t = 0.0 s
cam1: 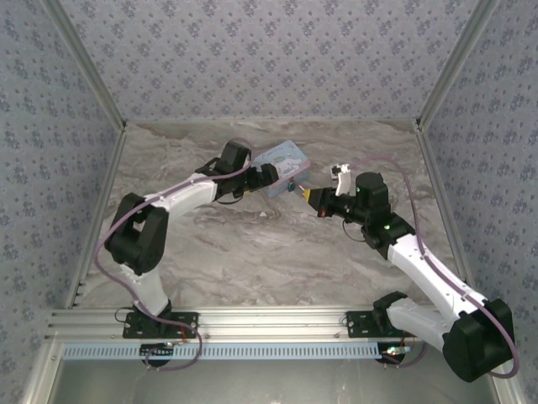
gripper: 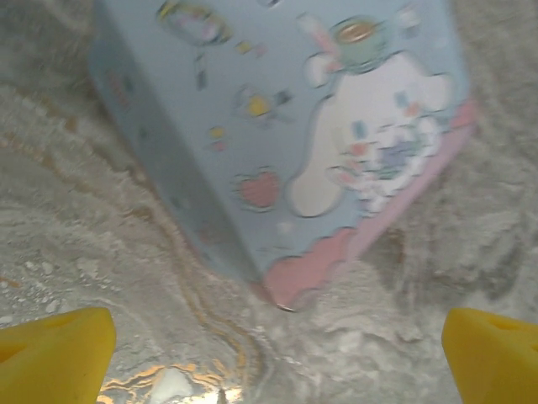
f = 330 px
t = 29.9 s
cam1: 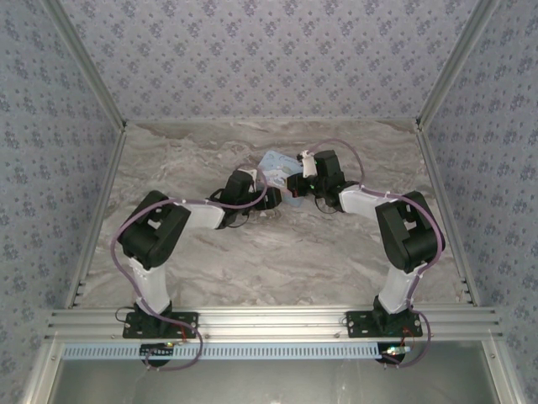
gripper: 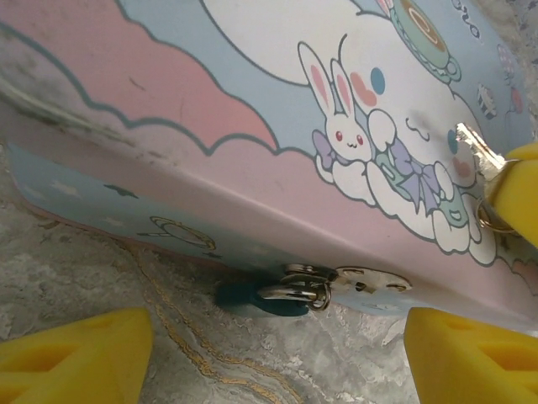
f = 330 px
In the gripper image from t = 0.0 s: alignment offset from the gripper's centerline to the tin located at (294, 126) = right by 0.6 centimetres, then up by 4.5 centimetres
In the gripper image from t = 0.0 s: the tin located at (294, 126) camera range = 12.1 centimetres
